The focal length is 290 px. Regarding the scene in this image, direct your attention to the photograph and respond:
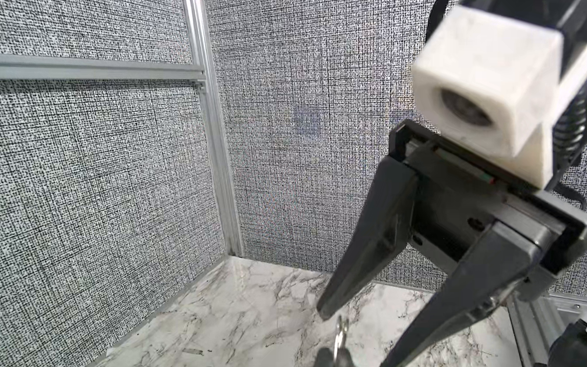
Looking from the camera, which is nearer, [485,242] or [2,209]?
[485,242]

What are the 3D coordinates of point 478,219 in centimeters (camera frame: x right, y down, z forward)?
(8.5, 1.5, 12.4)

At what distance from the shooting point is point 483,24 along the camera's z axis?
0.072 m

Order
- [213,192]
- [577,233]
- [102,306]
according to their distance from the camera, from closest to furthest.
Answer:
[577,233]
[102,306]
[213,192]

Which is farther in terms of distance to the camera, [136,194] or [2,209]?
[136,194]

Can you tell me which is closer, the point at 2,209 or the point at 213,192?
the point at 2,209

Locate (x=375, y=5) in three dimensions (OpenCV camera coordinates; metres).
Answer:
(0.164, -0.327, 0.576)

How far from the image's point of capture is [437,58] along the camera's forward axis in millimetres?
77

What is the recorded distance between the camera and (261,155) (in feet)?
2.628

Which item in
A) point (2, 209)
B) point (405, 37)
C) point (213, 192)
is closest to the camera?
point (2, 209)

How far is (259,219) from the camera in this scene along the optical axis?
0.868 metres

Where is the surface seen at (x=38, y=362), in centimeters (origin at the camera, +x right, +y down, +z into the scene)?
(-41.5, 27.6, 52.8)

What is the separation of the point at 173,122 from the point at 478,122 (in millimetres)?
745

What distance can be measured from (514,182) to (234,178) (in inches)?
31.03

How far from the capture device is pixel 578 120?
10.2 cm

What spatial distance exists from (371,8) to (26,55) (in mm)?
565

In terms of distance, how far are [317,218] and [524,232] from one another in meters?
0.671

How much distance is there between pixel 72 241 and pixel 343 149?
0.551 meters

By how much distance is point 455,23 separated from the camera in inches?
3.02

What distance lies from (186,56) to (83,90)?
9.97 inches

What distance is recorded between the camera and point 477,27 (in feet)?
0.240

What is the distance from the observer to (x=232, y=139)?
32.73 inches

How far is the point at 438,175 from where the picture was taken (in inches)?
5.29
